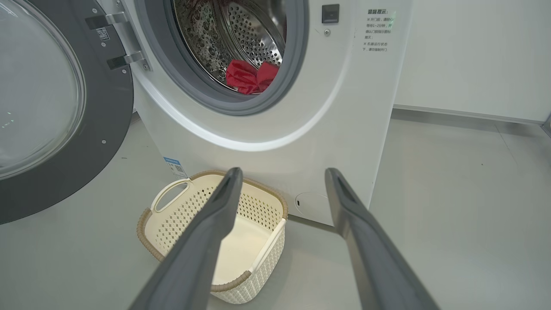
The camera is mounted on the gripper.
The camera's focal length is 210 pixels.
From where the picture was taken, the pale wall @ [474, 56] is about 65.6 cm away.
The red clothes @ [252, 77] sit 46.8 cm from the camera.
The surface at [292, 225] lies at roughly 56.5 cm from the camera.
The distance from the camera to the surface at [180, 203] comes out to 51.4 cm.
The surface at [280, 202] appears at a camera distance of 44.1 cm.
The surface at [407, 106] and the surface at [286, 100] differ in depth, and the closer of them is the surface at [286, 100].
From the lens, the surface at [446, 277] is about 42.2 cm away.
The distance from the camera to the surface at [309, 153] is 39.8 cm.
